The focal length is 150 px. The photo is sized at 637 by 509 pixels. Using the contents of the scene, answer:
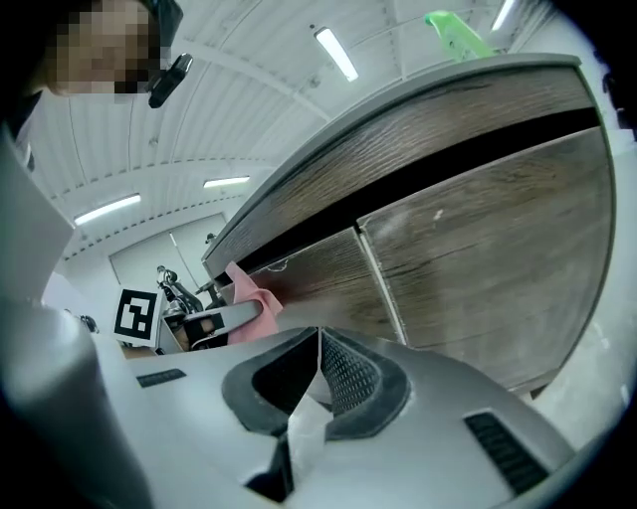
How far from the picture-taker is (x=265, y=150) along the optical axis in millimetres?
3063

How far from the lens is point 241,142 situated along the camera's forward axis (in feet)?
7.83

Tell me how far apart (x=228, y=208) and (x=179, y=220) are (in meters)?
1.51

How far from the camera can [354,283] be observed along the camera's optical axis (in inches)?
6.91

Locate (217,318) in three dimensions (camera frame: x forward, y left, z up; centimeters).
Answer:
(15.6, 12.3, -7.9)

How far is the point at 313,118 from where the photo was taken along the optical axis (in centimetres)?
267.8

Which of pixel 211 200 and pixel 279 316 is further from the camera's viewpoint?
pixel 211 200

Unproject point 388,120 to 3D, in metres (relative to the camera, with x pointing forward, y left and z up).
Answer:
(0.094, -0.058, 0.111)

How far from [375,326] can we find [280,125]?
3.65 m

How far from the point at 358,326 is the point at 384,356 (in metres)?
0.15

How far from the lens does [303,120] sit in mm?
2620

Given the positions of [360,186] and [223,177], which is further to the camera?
[223,177]

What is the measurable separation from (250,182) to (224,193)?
843 millimetres

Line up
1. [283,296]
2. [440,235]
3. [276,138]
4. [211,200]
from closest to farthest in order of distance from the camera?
[440,235]
[283,296]
[276,138]
[211,200]

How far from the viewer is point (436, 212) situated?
0.365ft

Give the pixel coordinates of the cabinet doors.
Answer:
(478, 249)

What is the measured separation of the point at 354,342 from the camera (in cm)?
7.8

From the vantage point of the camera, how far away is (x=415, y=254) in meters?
0.13
